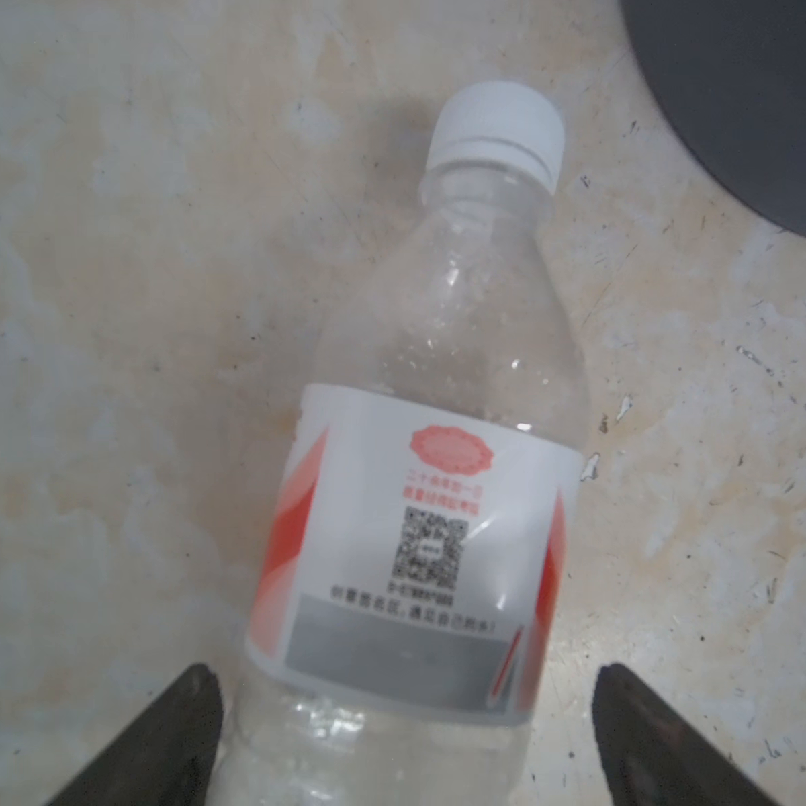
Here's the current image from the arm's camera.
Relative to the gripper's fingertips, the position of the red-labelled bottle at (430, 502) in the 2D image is higher.
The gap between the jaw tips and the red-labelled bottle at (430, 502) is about 0.038 m.
